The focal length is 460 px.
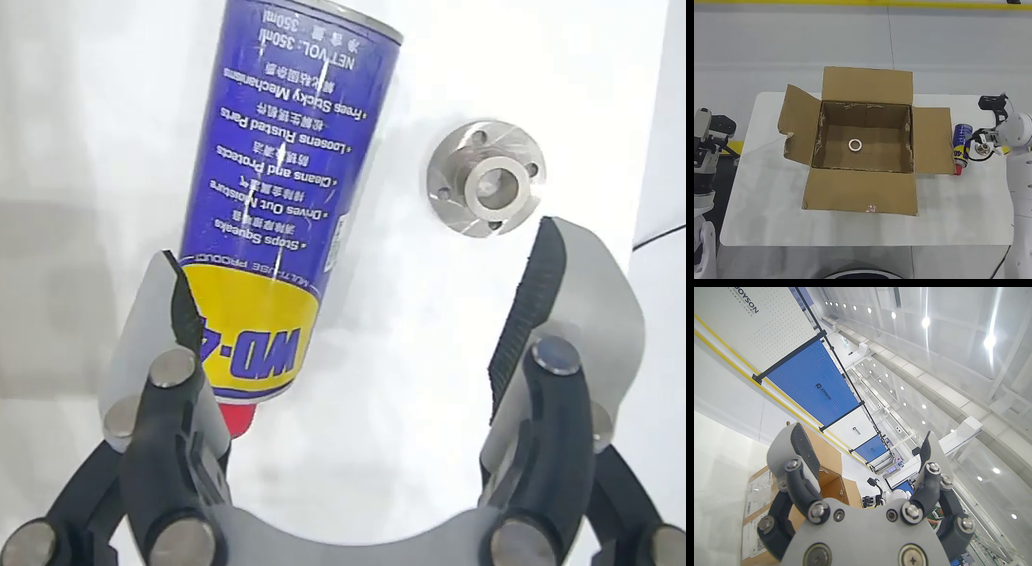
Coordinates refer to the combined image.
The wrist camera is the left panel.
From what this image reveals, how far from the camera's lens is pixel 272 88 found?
148 millimetres

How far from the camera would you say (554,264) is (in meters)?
0.10

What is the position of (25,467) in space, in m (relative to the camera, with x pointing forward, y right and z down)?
(0.323, -0.203, 0.118)

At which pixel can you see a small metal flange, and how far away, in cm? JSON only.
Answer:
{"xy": [487, 182], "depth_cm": 20.3}

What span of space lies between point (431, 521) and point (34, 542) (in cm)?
29.1

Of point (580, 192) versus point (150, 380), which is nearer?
point (150, 380)

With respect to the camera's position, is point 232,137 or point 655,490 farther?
point 655,490

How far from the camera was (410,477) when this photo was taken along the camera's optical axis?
0.31m

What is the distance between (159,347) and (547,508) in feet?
0.24

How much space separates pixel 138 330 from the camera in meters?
0.10

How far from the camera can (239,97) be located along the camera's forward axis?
153 millimetres

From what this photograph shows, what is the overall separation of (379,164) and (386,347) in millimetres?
105

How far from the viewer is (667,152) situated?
0.72 m

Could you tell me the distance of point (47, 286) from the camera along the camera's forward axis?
0.863ft

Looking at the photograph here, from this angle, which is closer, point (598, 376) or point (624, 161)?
point (598, 376)

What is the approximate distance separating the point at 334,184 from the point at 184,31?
108 millimetres

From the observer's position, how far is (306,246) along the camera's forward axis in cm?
17.9

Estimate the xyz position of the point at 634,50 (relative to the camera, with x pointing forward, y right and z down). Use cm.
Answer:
(18.9, 13.6, -10.7)
